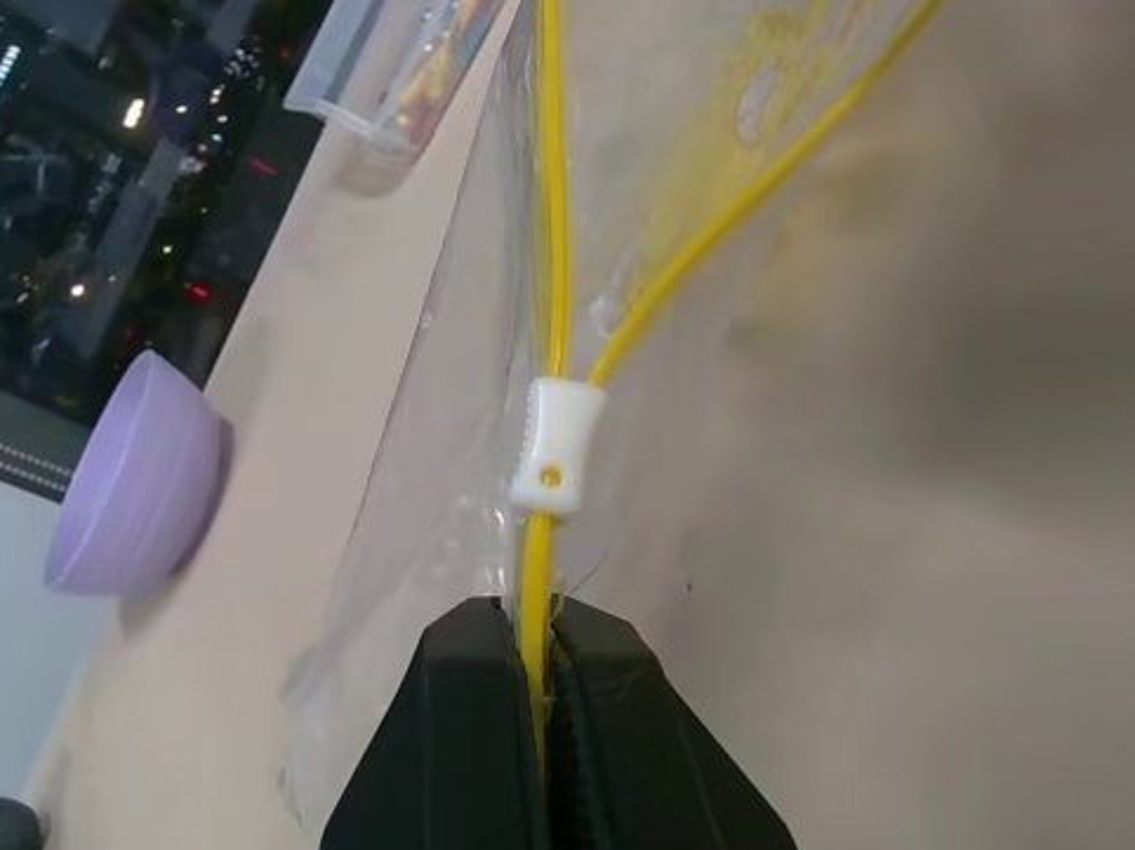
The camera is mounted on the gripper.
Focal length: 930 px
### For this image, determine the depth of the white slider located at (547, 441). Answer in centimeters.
8.3 centimeters.

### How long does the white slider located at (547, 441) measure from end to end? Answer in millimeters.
12 millimeters.

